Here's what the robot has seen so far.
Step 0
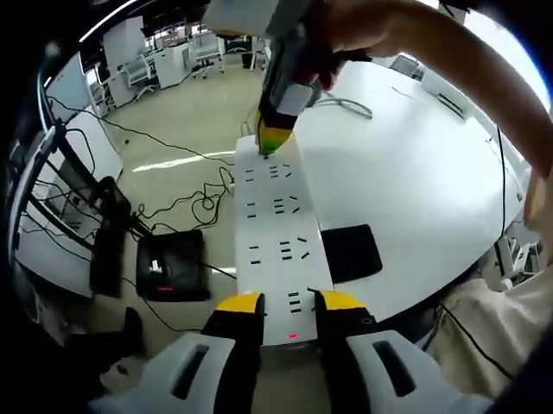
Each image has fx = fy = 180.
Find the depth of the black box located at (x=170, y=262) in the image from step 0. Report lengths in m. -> 0.754
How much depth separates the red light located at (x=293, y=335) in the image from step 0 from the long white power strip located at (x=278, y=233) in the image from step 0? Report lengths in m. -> 0.041
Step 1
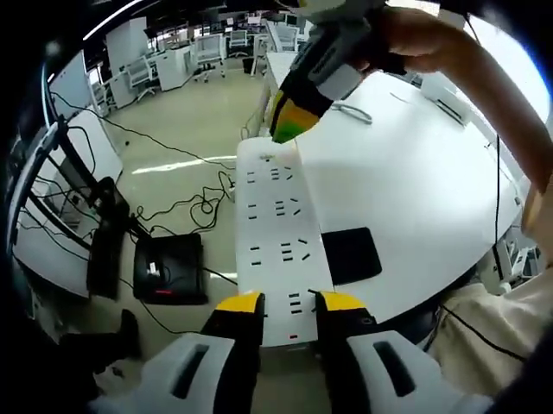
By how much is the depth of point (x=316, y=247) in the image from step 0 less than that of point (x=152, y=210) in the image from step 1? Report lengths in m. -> 0.817
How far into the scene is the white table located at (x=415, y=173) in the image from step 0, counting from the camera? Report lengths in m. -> 0.229
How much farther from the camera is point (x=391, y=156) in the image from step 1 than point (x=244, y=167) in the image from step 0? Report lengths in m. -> 0.066
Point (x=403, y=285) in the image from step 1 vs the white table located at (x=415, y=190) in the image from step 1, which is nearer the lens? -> point (x=403, y=285) in the image from step 1
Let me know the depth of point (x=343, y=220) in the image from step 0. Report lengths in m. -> 0.173
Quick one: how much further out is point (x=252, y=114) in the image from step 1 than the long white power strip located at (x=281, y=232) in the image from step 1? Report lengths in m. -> 1.488
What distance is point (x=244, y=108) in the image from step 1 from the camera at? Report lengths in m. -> 1.718
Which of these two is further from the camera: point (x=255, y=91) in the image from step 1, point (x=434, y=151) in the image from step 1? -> point (x=255, y=91) in the image from step 1
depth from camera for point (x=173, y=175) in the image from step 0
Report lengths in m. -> 1.114
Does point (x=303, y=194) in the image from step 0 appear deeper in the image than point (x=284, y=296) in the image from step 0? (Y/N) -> Y
